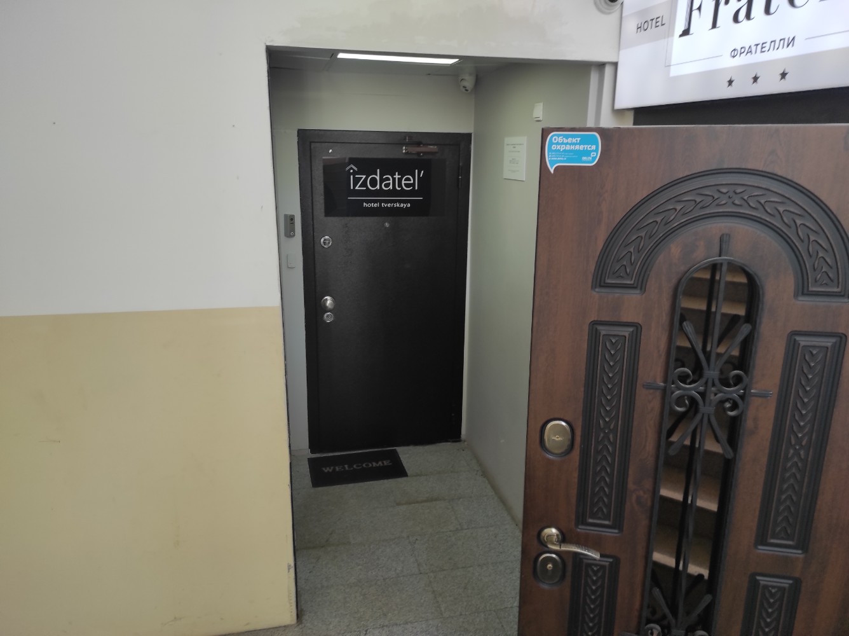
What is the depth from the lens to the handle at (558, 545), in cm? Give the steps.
Opposite edges: (542, 528), (598, 559)
Real span across the line of sight ≈ 16.2 cm
Span in the image = √((598 − 542)² + (559 − 528)²) = 64 px
Focal length ≈ 610 px
Distance = focal length × real span / span in the image = 610 × 16.2 / 64 = 154.4 cm
